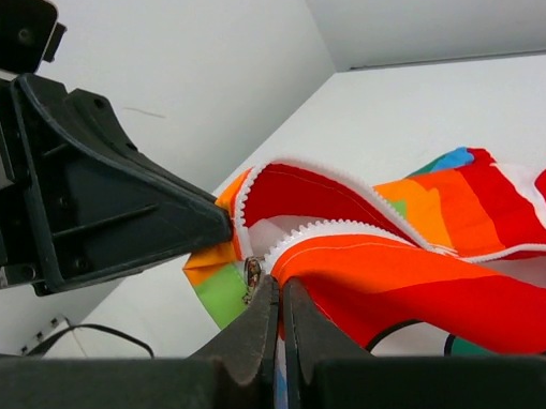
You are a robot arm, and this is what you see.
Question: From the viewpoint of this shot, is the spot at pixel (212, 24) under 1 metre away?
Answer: yes

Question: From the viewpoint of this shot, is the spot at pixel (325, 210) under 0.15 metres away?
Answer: no

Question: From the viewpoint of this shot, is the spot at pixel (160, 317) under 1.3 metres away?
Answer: yes

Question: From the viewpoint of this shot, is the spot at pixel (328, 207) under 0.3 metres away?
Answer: yes

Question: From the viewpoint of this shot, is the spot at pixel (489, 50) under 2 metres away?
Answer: yes

